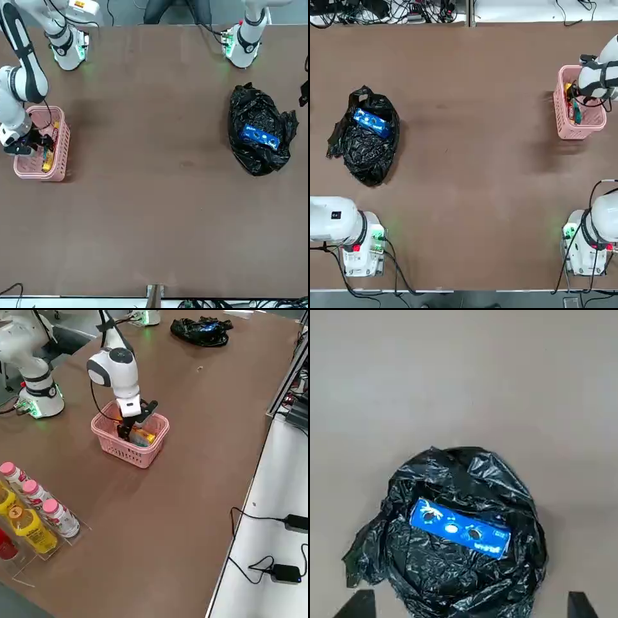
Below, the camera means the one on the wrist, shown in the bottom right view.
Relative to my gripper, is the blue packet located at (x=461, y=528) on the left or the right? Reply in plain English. Confirmed: left.
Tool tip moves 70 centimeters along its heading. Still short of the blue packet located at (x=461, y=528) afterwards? No
